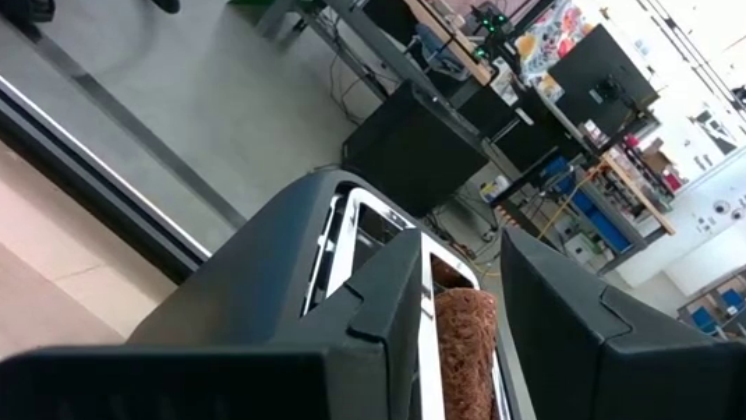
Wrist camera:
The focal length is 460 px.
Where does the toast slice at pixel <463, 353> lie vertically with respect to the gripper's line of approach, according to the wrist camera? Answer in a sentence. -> Moving 0.08 meters down aligns it.
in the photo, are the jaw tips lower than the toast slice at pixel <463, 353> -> No.
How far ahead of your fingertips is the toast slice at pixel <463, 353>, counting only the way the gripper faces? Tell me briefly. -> About 0.06 meters, forward only.
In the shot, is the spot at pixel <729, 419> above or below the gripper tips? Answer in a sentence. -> In the shot, the spot at pixel <729, 419> is below the gripper tips.
